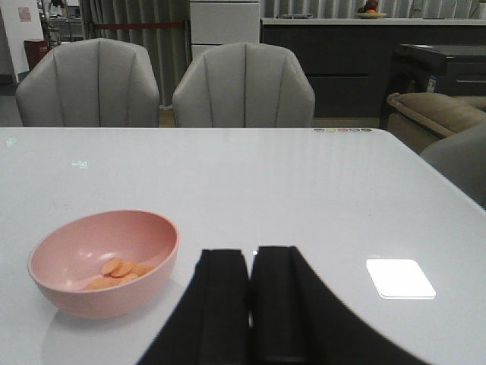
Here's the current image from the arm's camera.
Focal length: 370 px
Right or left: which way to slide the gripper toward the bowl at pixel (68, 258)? Left
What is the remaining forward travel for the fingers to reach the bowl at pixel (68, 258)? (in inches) 9.1 in
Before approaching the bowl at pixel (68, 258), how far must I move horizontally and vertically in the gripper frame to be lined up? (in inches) Left: 7.1 in; down: 5.7 in
